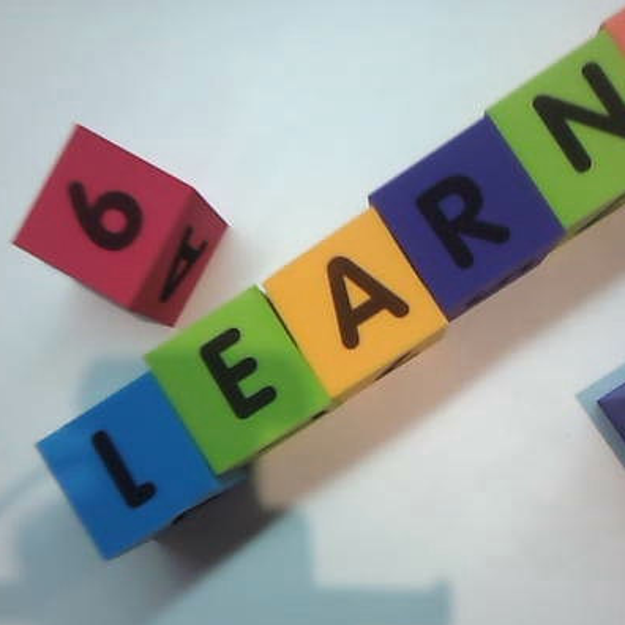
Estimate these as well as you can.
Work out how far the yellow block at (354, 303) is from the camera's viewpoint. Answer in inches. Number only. 9.9
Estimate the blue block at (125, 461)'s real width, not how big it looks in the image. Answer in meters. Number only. 0.049
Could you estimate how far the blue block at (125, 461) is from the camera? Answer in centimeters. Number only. 25.8
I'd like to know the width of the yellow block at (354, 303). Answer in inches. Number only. 1.9
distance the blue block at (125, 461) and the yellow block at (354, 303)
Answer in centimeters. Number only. 10.0
